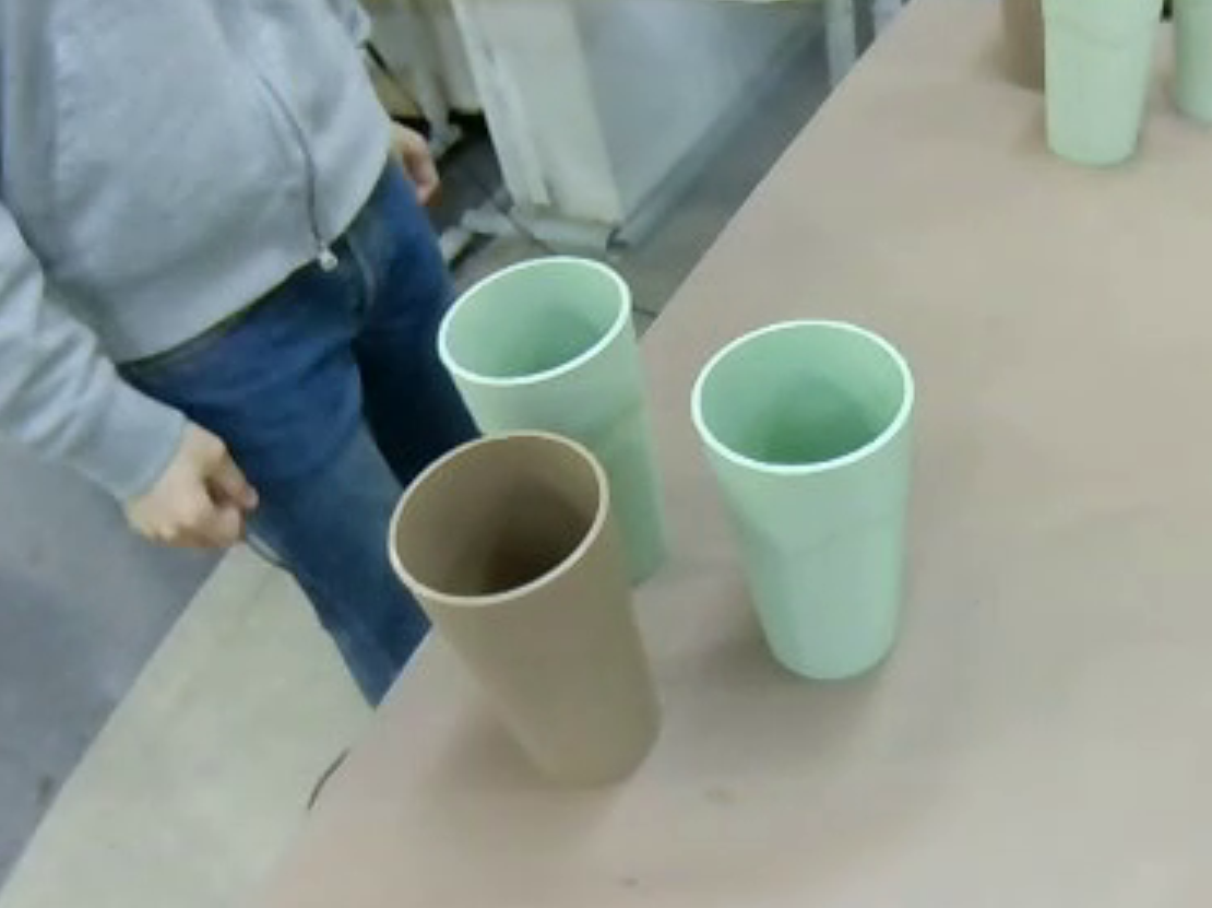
(1) Toward which side of the frame must the brown cup near (502, 535) be moved to get to the mint cup near (804, 411)? Select left or right.
A. right B. left
Solution: A.
(2) Is the brown cup near (502, 535) thinner than 40 mm in width?
A. No B. Yes
Solution: A.
(3) if the fingers only open to 200 mm, is the mint cup near (804, 411) too wide for them?
A. Yes B. No
Solution: B.
